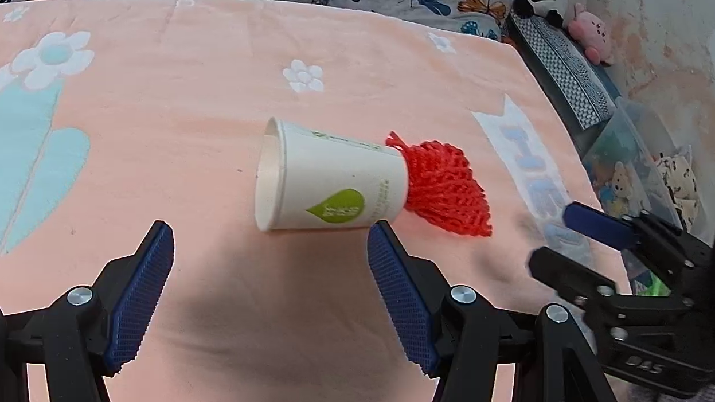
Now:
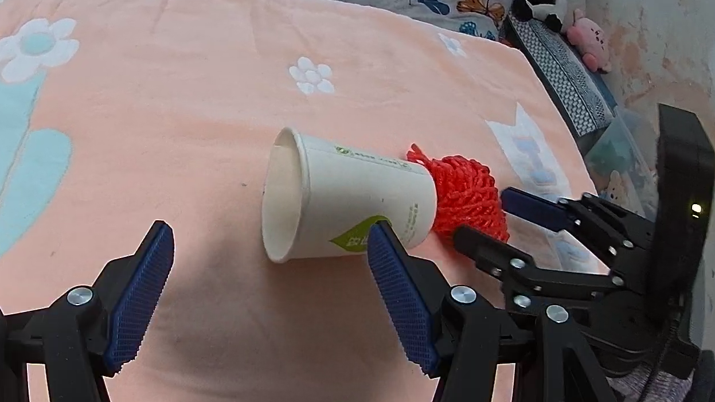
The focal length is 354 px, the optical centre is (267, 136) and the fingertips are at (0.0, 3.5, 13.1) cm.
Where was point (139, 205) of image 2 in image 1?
[146, 189]
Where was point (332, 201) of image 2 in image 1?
[308, 177]
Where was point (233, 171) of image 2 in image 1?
[229, 159]
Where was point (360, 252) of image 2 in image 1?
[339, 226]
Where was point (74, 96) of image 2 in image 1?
[91, 99]
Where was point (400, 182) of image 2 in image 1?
[370, 160]
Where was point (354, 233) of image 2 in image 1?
[329, 204]
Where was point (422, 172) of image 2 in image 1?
[394, 153]
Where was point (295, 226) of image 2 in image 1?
[276, 199]
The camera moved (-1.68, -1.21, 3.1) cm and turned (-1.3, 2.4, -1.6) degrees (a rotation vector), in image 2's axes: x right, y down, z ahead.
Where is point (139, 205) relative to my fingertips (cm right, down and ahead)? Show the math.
Same point in image 1: (146, 189)
Lens distortion: small
Corrected for the turn = (146, 189) rotated by (1.3, -2.4, 1.6) degrees = (128, 178)
Shift in y = 178 − 205 = -27 px
Pixels from centre = 178 − 136 = 42 px
Depth = (focal length × move down − pixels from centre × move ahead) / shift = (354 × (-1.21) − 42 × 3.1) / (-27) = (-428.34 − 130.2) / (-27) = -558.54 / (-27) = 20.7 cm
Right of the camera ≈ -8.0 cm
Down from the camera ≈ 4.3 cm
Offset = (right, down, depth) − fingertips = (-8.0, 4.3, 20.7) − (0.0, 3.5, 13.1) = (-8.0, 0.8, 7.6) cm
Between the fingers? no
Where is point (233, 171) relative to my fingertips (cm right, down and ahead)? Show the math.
Same point in image 1: (229, 159)
Lens distortion: small
Corrected for the turn = (229, 159) rotated by (1.3, -2.4, 1.6) degrees = (213, 150)
Shift in y = 150 − 171 = -21 px
Pixels from centre = 150 − 136 = 14 px
Depth = (focal length × move down − pixels from centre × move ahead) / shift = (354 × (-1.21) − 14 × 3.1) / (-21) = (-428.34 − 43.4) / (-21) = -471.74 / (-21) = 22.5 cm
Right of the camera = (x − centre x) × depth / focal length = (233 − 267) × 22.5 / 354 = -2.2 cm
Down from the camera = (y − centre y) × depth / focal length = (171 − 136) × 22.5 / 354 = 2.2 cm
Offset = (right, down, depth) − fingertips = (-2.2, 2.2, 22.5) − (0.0, 3.5, 13.1) = (-2.2, -1.3, 9.4) cm
Between the fingers? no
